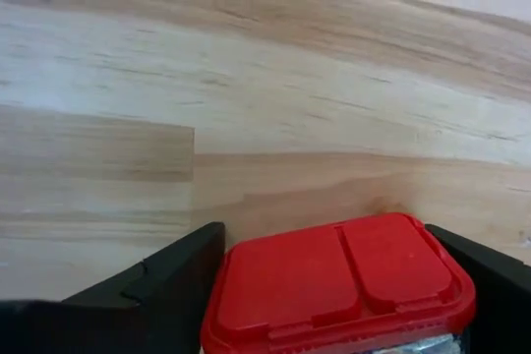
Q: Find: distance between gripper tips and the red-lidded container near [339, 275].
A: approximately 3.4 cm
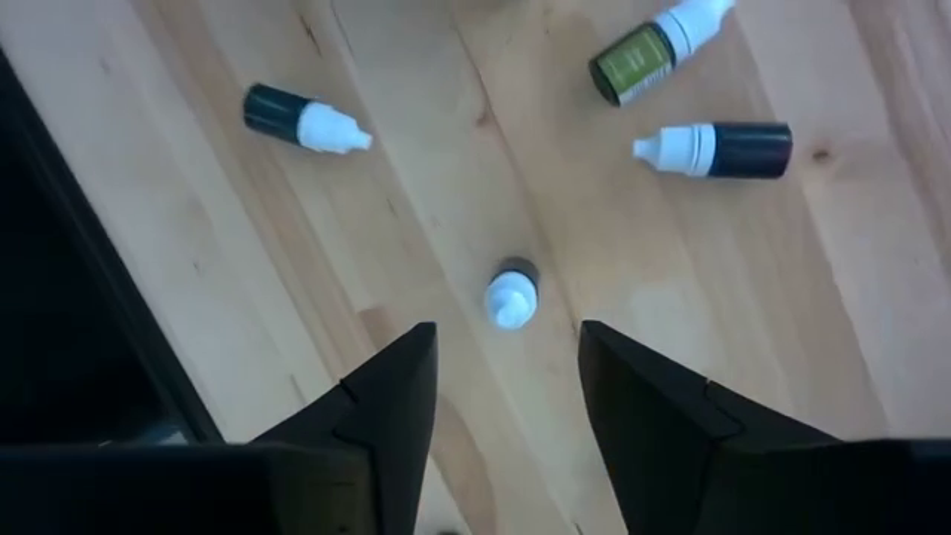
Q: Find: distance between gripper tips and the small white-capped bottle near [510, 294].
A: approximately 4.9 cm
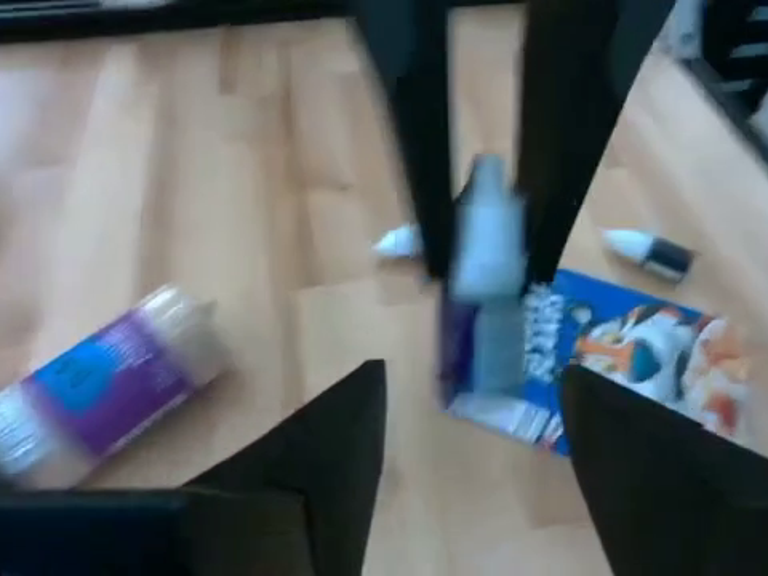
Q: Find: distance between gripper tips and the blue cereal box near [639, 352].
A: approximately 13.6 cm
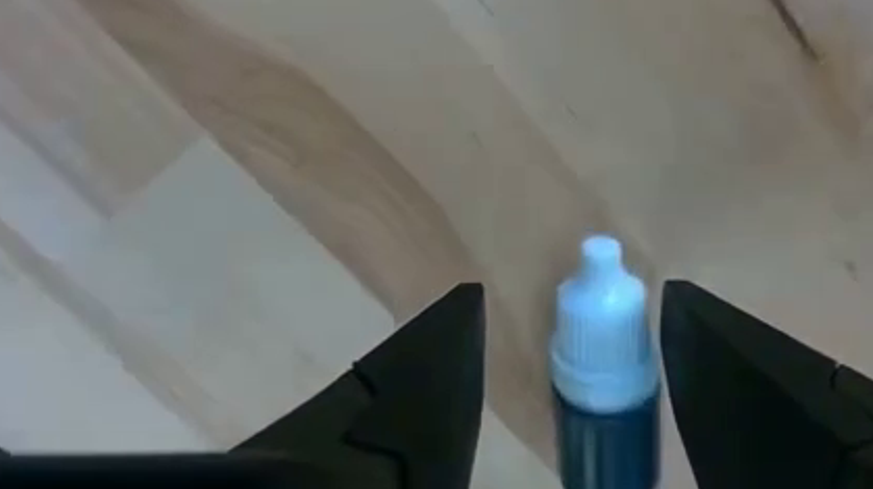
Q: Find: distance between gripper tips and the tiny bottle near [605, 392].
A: approximately 1.3 cm
